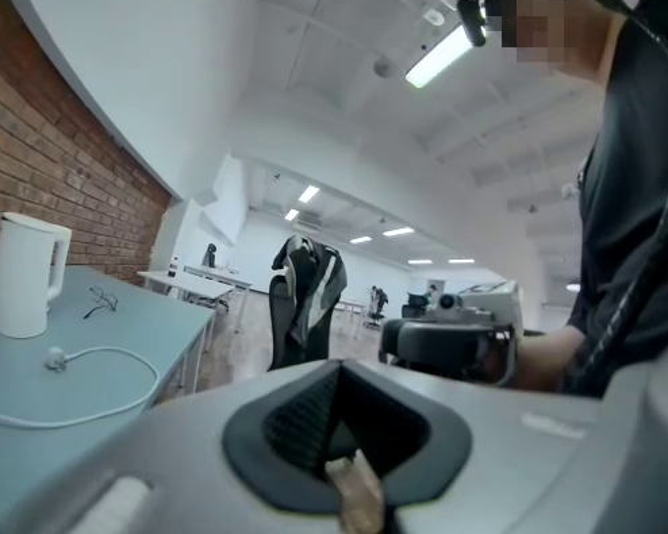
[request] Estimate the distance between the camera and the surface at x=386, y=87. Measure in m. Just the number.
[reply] 1.84
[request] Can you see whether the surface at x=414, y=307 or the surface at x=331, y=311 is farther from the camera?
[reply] surface at x=414, y=307
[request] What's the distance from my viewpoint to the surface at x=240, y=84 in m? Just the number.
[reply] 1.57
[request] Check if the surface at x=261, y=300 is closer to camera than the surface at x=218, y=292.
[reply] nope
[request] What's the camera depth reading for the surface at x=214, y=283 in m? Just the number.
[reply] 1.74
